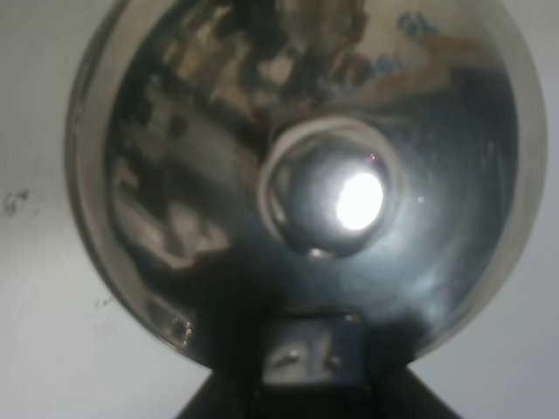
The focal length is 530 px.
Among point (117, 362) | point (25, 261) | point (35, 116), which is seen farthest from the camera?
point (117, 362)

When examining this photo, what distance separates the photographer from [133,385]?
0.37m

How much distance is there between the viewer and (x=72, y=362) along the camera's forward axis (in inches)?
11.43

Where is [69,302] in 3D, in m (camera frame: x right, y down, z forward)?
(-0.100, 0.043, 0.252)

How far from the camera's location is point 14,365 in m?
0.25

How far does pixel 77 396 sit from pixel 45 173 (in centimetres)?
18.2

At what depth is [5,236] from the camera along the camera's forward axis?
0.649 ft

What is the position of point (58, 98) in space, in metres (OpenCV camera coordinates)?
(-0.073, -0.037, 0.176)

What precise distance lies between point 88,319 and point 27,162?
0.12 m

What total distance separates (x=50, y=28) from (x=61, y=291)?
0.417 feet

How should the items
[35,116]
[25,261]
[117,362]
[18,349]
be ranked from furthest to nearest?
[117,362] → [18,349] → [25,261] → [35,116]

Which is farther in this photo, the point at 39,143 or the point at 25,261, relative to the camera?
the point at 25,261

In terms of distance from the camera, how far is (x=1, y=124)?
168 millimetres

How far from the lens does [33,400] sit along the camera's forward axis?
0.29 metres

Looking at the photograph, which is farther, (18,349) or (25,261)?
(18,349)

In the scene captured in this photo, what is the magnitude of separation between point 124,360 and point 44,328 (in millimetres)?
89

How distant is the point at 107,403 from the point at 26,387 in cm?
9.2

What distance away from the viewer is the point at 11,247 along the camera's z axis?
204 mm

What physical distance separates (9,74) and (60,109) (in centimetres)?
2.3

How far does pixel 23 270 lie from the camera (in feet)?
0.71

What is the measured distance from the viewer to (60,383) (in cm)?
29.6

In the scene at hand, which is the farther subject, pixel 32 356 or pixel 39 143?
pixel 32 356

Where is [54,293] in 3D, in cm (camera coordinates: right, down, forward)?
(-10.2, 3.7, 24.0)
